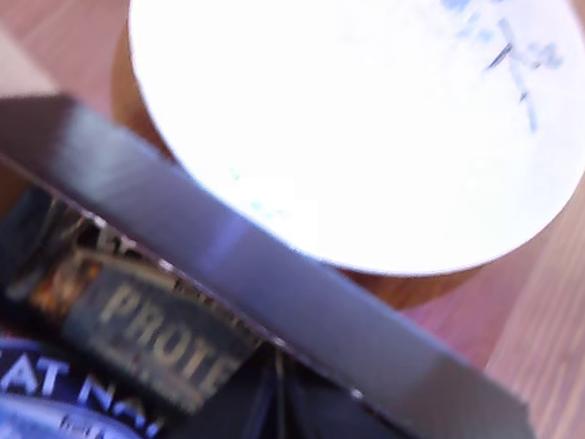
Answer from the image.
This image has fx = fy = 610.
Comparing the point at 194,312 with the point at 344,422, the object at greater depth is the point at 194,312.
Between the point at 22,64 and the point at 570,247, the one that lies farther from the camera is the point at 570,247.
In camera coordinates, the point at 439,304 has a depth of 10.1 inches.
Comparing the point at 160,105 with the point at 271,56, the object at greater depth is the point at 271,56.
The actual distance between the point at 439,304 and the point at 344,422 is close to 6.7 inches.
